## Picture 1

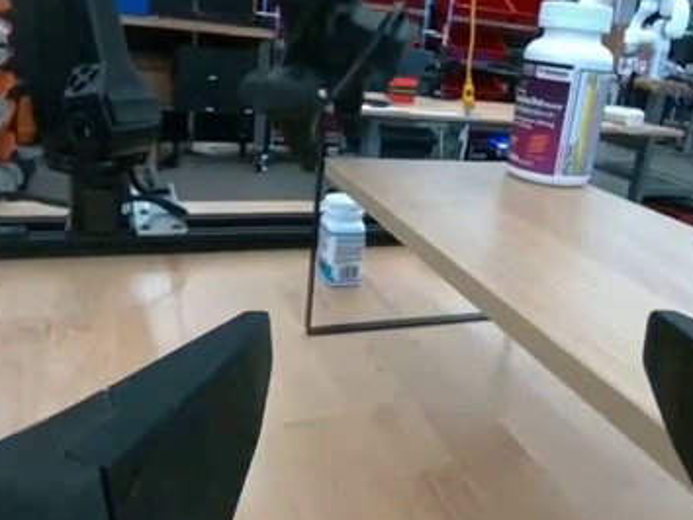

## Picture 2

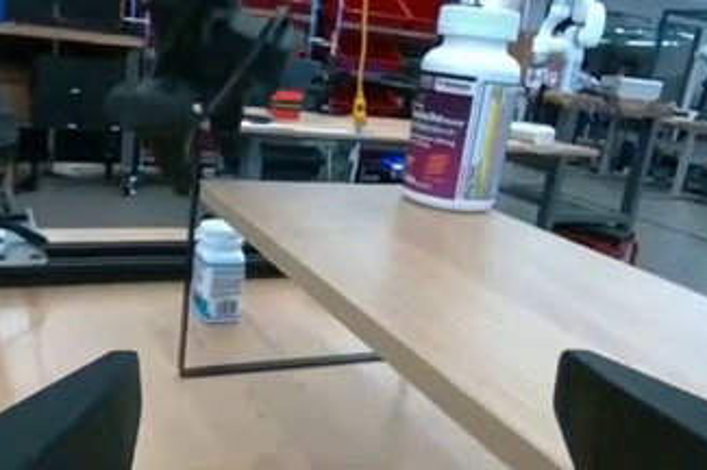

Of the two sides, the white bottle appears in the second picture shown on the right.
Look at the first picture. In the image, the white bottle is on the right.
